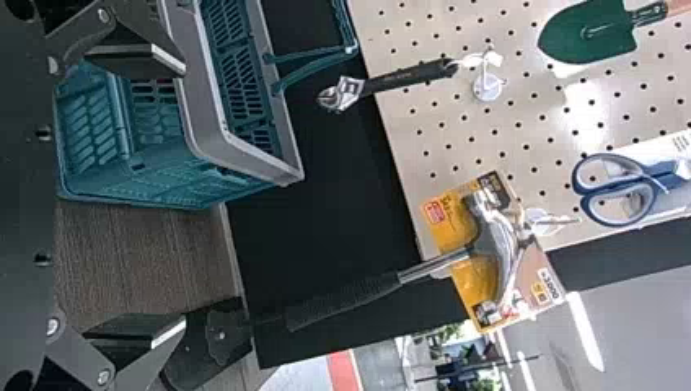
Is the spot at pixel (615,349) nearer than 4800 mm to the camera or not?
Yep
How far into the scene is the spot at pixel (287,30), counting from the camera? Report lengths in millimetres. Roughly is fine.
533 mm
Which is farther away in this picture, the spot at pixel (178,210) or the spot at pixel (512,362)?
The spot at pixel (512,362)
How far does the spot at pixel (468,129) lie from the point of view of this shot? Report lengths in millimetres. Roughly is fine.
440 mm
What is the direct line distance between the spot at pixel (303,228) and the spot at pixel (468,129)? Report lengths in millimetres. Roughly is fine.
255 mm
